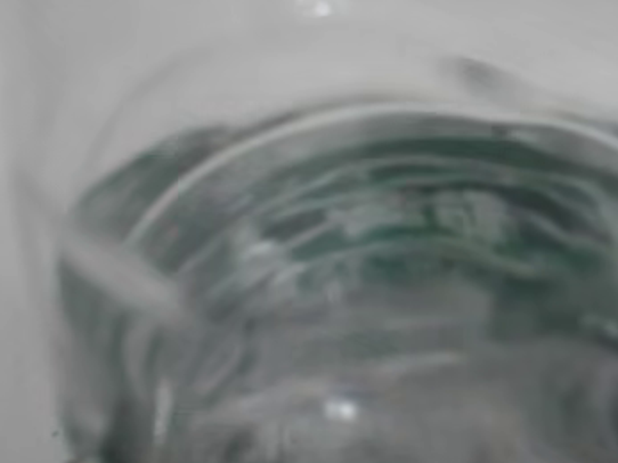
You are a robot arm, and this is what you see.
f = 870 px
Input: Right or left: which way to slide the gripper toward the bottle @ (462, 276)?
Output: Right, that's it.
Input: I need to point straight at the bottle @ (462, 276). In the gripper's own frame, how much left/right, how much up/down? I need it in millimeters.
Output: Go 11 millimeters right and 29 millimeters down.
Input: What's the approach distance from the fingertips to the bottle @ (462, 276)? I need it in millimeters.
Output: Around 91 millimeters forward.
